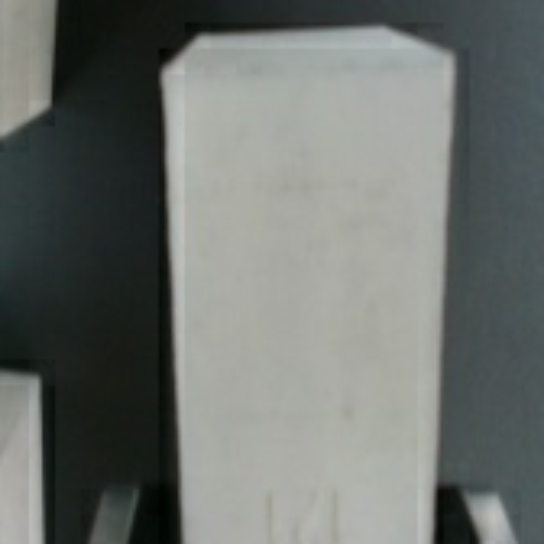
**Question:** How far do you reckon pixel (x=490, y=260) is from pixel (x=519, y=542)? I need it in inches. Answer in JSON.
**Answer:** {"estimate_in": 1.8}

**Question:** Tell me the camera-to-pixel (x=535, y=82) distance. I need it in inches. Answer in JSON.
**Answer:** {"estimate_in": 4.7}

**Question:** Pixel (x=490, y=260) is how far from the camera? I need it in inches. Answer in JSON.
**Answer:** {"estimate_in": 5.0}

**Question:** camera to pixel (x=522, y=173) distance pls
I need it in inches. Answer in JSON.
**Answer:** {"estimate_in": 4.9}

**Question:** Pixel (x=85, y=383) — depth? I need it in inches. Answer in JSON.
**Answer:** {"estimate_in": 5.2}

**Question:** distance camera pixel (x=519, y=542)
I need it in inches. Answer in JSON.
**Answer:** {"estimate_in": 5.5}

